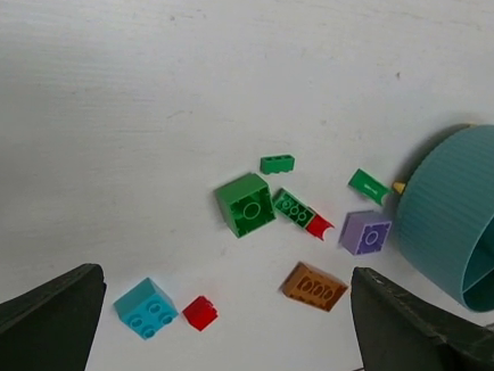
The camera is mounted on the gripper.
Printed on a clear overhead transparency and flipped over, which side of the purple brick at pixel (367, 228) would the turquoise brick at pixel (147, 310) show up on, left or right?
[A] right
[B] left
A

Which side of the turquoise brick at pixel (147, 310), left or right as the camera sees it, would you poke so that it slides closer to the purple brick at pixel (367, 228)?
[A] left
[B] right
A

Suppose the image is cut down the middle and the two halves trade places. Would the teal divided bowl at pixel (458, 198) then sit in the right-hand half?
[A] yes
[B] no
B

